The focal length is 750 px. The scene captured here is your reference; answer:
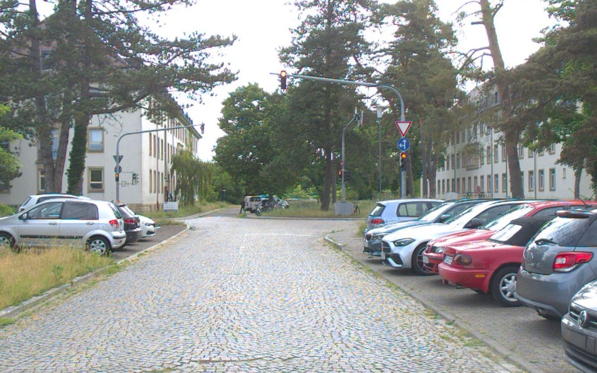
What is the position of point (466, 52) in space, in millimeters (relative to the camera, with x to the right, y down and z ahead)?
(8908, -6769, 39992)

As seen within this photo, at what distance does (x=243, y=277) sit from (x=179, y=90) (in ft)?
78.4

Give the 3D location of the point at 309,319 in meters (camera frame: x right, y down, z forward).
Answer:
(0.14, 1.62, 9.63)

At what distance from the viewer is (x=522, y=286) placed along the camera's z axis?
9343 millimetres

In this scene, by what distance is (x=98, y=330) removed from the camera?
8.96 meters

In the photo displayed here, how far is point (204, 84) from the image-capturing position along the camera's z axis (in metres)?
41.4

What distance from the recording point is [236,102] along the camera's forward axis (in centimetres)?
7937

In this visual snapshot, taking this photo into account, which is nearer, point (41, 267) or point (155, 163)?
point (41, 267)

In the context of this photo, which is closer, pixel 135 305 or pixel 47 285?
pixel 135 305

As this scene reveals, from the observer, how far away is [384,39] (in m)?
61.5

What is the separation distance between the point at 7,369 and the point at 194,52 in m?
35.2

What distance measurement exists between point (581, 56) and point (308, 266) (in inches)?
405

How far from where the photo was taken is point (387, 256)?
635 inches

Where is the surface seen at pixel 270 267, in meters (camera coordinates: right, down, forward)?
(-0.63, 1.72, 16.75)

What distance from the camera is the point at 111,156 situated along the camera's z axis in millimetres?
68173

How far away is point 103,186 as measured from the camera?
68.1 m

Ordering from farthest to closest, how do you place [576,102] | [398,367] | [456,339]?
[576,102]
[456,339]
[398,367]

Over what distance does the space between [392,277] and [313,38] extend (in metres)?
49.1

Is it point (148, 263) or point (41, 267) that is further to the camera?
point (148, 263)

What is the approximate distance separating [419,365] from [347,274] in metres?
8.59

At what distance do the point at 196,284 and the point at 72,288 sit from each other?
2360 mm

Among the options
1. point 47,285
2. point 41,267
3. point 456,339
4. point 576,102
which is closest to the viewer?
point 456,339

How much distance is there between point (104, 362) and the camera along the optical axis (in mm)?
7125
